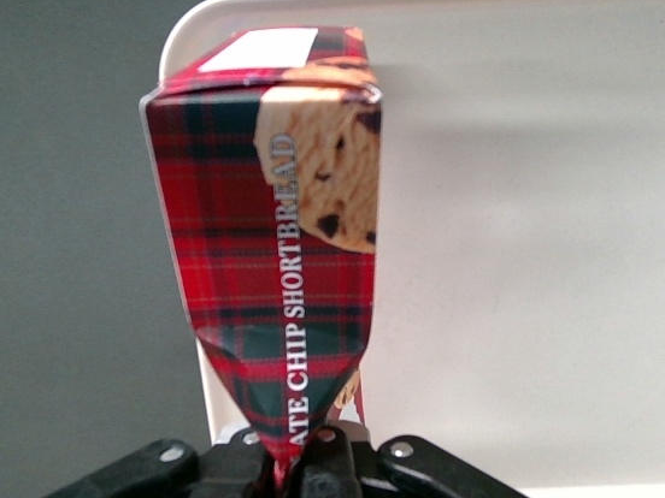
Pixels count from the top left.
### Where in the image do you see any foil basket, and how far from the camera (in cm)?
This photo doesn't show any foil basket.

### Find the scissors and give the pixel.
No scissors in view, so I can't say.

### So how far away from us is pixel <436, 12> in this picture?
In this image, the depth of pixel <436, 12> is roughly 17.0 centimetres.

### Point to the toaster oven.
I'd need a view that shows the toaster oven, and this one doesn't.

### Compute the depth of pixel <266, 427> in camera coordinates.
The z-distance from the camera to pixel <266, 427> is 10.0 centimetres.

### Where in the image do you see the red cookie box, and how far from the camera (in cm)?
<280, 262>, 8.9 centimetres

